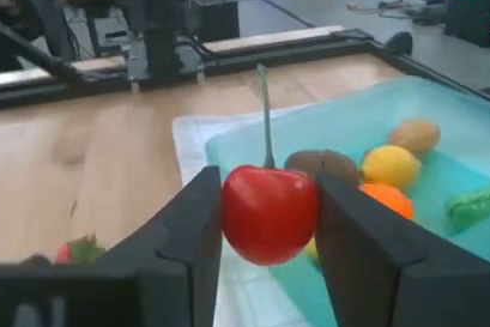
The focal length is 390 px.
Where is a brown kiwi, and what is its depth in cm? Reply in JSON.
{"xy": [310, 162], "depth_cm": 33.2}
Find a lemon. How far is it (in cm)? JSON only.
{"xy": [391, 165], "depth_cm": 33.6}
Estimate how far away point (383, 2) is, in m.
3.788
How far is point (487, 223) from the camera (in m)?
0.230
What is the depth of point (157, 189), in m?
0.397
